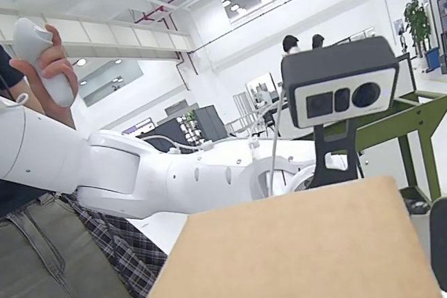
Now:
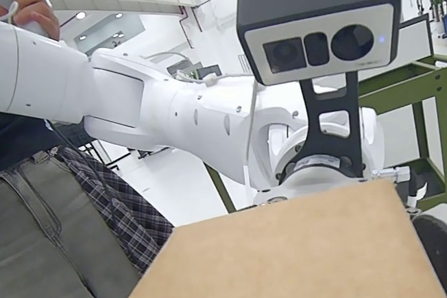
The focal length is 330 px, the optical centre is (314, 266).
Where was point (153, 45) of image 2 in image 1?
[151, 89]
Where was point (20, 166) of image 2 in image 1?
[26, 208]
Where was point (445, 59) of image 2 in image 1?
[427, 95]
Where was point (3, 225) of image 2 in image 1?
[8, 265]
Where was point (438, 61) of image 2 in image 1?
[420, 97]
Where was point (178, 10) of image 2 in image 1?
[175, 56]
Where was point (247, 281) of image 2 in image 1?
moved
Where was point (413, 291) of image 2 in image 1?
moved
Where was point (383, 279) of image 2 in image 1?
moved
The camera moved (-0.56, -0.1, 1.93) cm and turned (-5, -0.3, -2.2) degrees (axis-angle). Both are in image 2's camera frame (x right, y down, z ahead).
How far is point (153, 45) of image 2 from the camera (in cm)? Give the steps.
Match in image 1: (151, 89)
Lens distortion: too large to triangulate
Depth ≈ 465.6 cm
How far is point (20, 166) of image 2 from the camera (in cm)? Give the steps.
Match in image 1: (26, 208)
Lens distortion: too large to triangulate
Depth ≈ 50.0 cm
